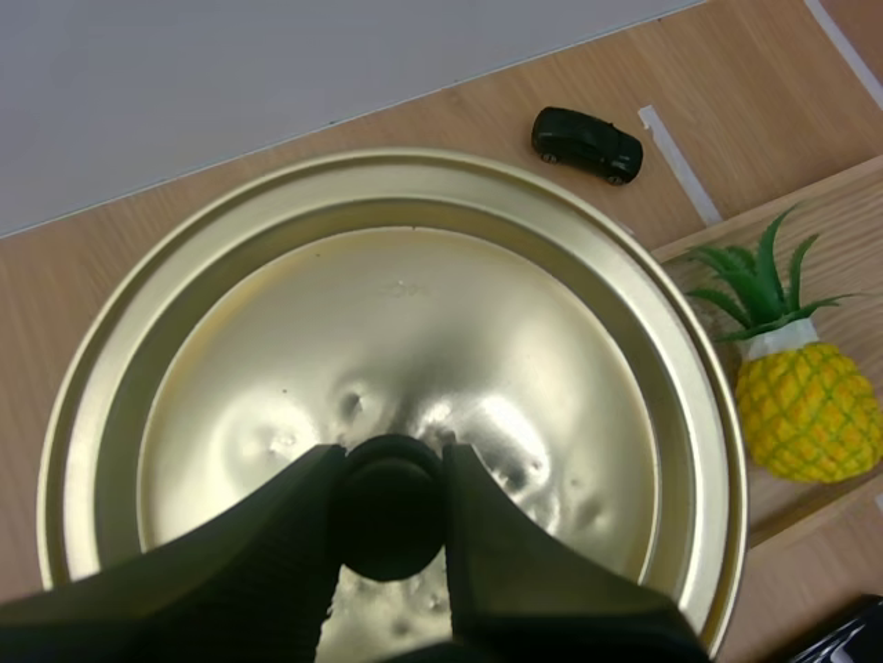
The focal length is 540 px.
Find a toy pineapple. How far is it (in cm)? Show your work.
Position in the image: (810, 417)
Edge pixels: (750, 251), (836, 480)
Size in the image = sqrt((836 - 750)^2 + (480 - 251)^2) = 245 px
True size ≈ 11.4 cm
Distance from the camera = focal length * true size / size in the image = 540 * 11.4 / 245 = 25.1 cm
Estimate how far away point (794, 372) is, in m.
0.246
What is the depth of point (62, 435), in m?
0.138
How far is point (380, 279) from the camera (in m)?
0.157
